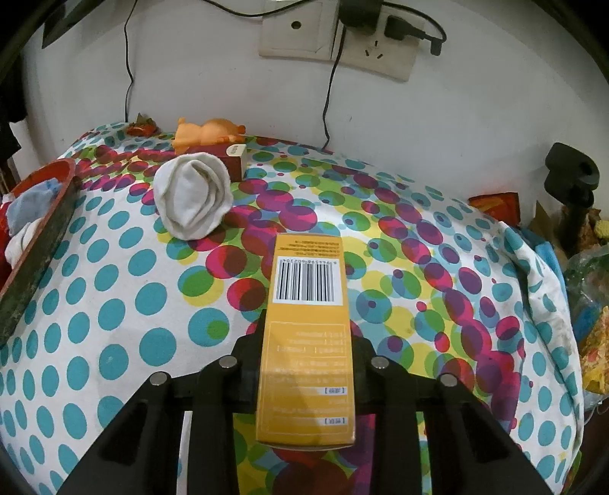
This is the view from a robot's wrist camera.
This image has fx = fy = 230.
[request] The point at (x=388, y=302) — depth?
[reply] Around 146 millimeters.
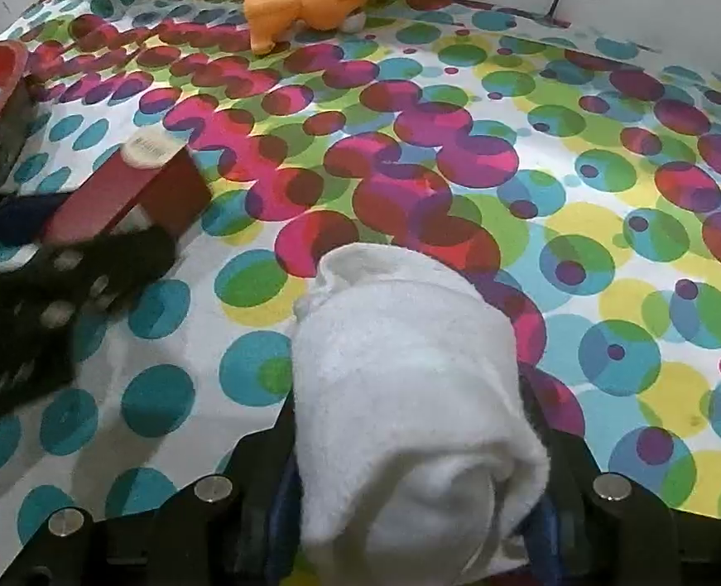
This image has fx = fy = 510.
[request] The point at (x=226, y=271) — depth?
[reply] Around 167 millimeters.
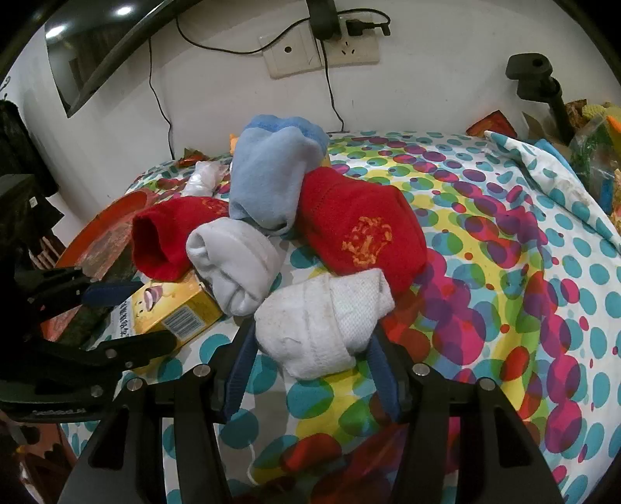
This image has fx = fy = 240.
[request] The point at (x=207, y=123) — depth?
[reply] Around 374 millimeters.
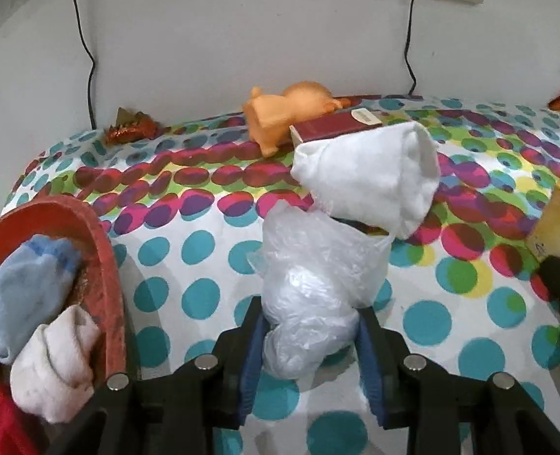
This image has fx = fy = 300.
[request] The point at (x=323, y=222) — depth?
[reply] Around 108 millimeters.
